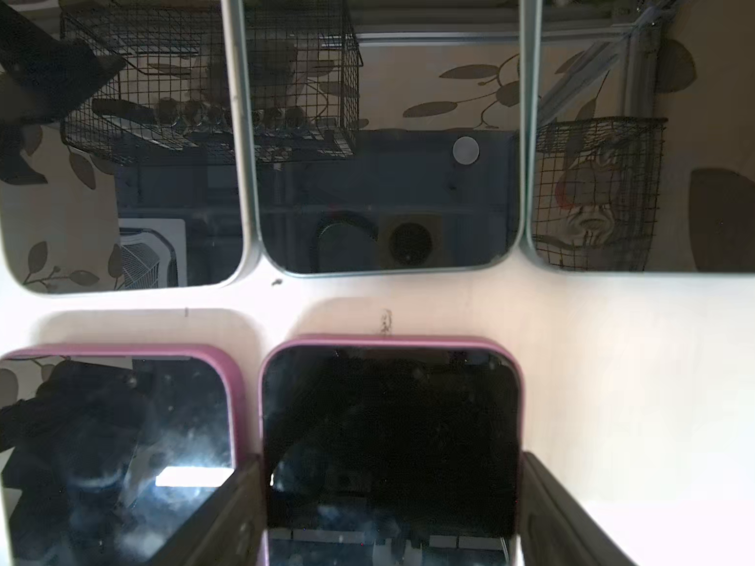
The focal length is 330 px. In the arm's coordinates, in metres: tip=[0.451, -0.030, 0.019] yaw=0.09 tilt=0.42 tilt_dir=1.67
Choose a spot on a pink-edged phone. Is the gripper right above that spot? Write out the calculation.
Pink-edged phone: at (390, 417)
Where the gripper would land: (387, 470)
Error right in the image ~ 0.001 m
Error up in the image ~ 0.017 m
Image right, in the arm's axes = (cos(yaw), sin(yaw)) = (cos(0.09), sin(0.09)) = (0.996, 0.090)
Image up, in the arm's axes = (-sin(yaw), cos(yaw)) = (-0.090, 0.996)
Move = error right * image right + error up * image up = 0.001 * (0.996, 0.090) + 0.017 * (-0.090, 0.996) = (-0.001, 0.017) m
New position = tip + move = (0.451, -0.030) + (-0.001, 0.017) = (0.450, -0.013) m
Length of the move = sqrt((-0.001)**2 + 0.017**2) = 0.017 m
Lined up (within 0.02 m)? 0.017 < 0.02, so yes
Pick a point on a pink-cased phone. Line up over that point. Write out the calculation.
Pink-cased phone: at (436, 342)
Where the gripper would land: (387, 470)
Error right in the image ~ 0.013 m
Error up in the image ~ 0.036 m
Image right, in the arm's axes = (cos(yaw), sin(yaw)) = (cos(0.09), sin(0.09)) = (0.996, 0.090)
Image up, in the arm's axes = (-sin(yaw), cos(yaw)) = (-0.090, 0.996)
Move = error right * image right + error up * image up = 0.013 * (0.996, 0.090) + 0.036 * (-0.090, 0.996) = (0.010, 0.037) m
New position = tip + move = (0.451, -0.030) + (0.010, 0.037) = (0.461, 0.007) m
Length of the move = sqrt(0.010**2 + 0.037**2) = 0.038 m
Lined up before the move (within 0.02 m)? 0.038 >= 0.02, so no
